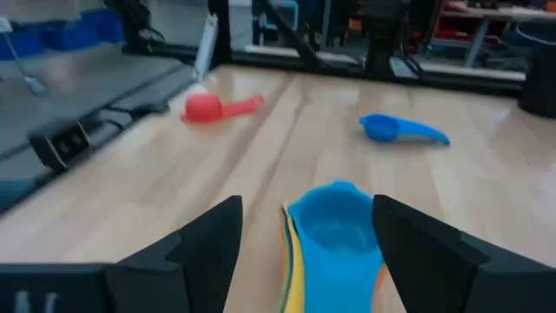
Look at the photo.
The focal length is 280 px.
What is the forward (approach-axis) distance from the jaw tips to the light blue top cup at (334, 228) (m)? ~0.088 m.
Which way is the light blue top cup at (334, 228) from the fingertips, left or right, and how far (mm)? 32 mm to the right.
